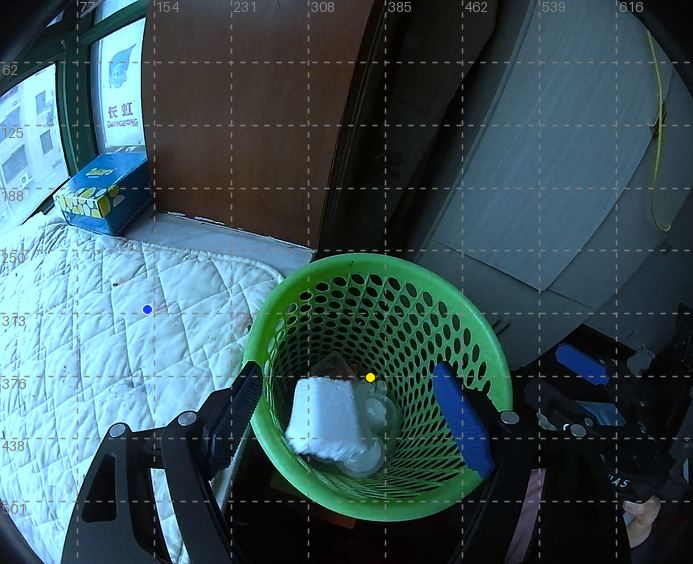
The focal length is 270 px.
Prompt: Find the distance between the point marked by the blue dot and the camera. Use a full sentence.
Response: In this image, the depth of the point marked by the blue dot is roughly 255 mm.

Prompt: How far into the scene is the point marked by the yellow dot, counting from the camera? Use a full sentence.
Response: In this image, the depth of the point marked by the yellow dot is roughly 432 mm.

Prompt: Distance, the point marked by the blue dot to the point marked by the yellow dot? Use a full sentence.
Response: The point marked by the blue dot and the point marked by the yellow dot sit about 352 mm from each other.

